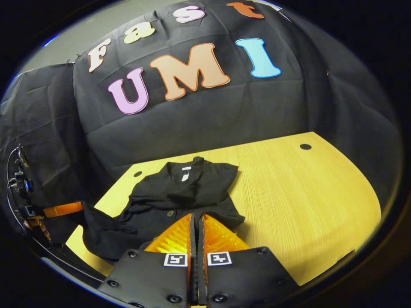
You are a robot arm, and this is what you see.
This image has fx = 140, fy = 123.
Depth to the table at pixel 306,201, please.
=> 27.6 centimeters.
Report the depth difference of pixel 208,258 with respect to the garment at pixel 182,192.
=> -32.3 centimeters.
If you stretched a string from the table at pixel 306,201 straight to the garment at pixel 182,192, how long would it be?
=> 34.7 centimeters.
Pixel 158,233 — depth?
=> 29.7 centimeters.
